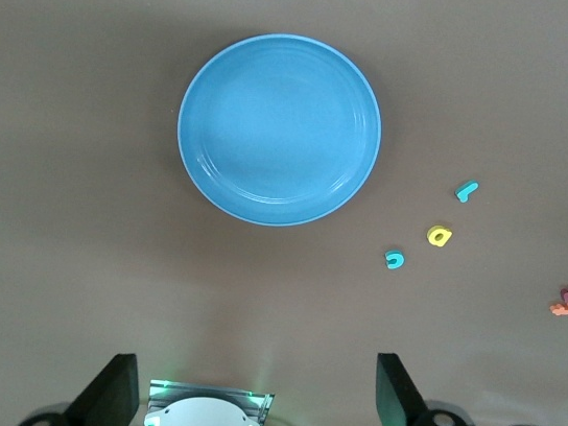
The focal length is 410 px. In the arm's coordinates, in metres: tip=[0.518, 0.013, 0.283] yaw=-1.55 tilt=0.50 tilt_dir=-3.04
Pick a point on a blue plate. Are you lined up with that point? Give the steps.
Blue plate: at (279, 116)
Where the gripper would land: (259, 114)
Error right in the picture ≈ 0.019 m
Error up in the picture ≈ -0.002 m
Picture right, in the arm's axes = (cos(yaw), sin(yaw)) = (cos(-1.55), sin(-1.55)) = (0.021, -1.000)
Picture up, in the arm's axes = (-sin(yaw), cos(yaw)) = (1.000, 0.021)
Move = error right × picture right + error up × picture up = 0.019 × (0.021, -1.000) + (-0.002) × (1.000, 0.021) = (-0.002, -0.019) m
Goal = tip + move = (0.518, 0.013) + (-0.002, -0.019) = (0.516, -0.006) m
Length of the move = √((-0.002)² + (-0.019)²) = 0.019 m
Lined up (within 0.02 m)? 0.019 < 0.02, so yes
